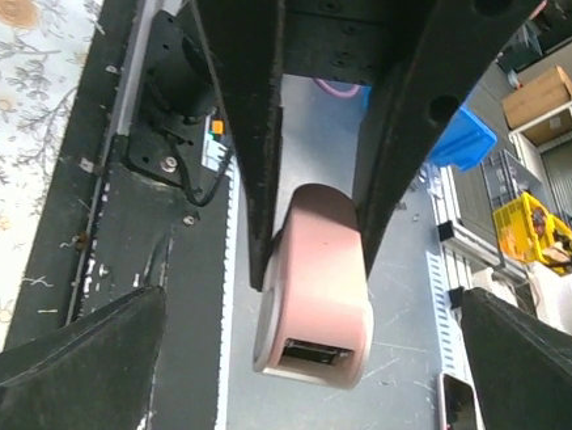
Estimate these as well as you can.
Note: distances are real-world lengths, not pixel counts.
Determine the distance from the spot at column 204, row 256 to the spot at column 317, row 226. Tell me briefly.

That's roughly 31.9 cm.

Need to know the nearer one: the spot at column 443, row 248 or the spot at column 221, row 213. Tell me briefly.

I'd say the spot at column 221, row 213.

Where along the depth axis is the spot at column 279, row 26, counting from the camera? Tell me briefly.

Around 11.4 cm.

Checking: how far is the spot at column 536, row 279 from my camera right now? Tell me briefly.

Approximately 90.4 cm.

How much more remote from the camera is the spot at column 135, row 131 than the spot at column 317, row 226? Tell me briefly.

About 30.3 cm.

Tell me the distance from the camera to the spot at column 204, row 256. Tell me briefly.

Its depth is about 45.8 cm.

